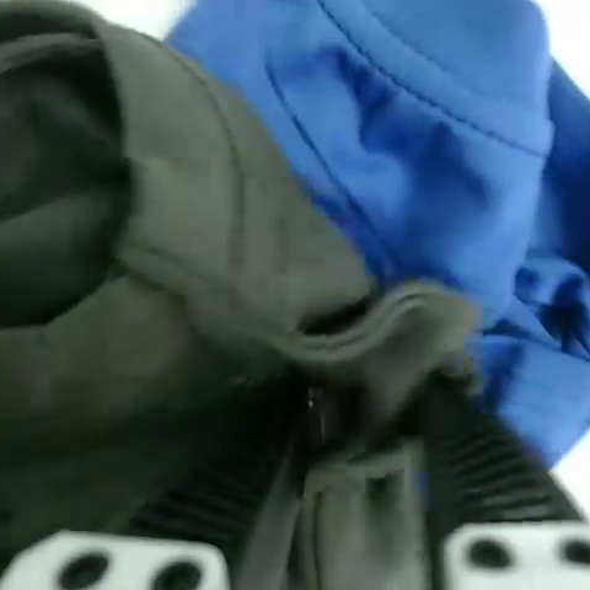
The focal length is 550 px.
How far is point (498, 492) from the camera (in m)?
0.09
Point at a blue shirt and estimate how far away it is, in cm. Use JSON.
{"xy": [488, 184], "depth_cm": 12.4}
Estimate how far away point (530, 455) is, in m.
0.10
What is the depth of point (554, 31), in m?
0.14
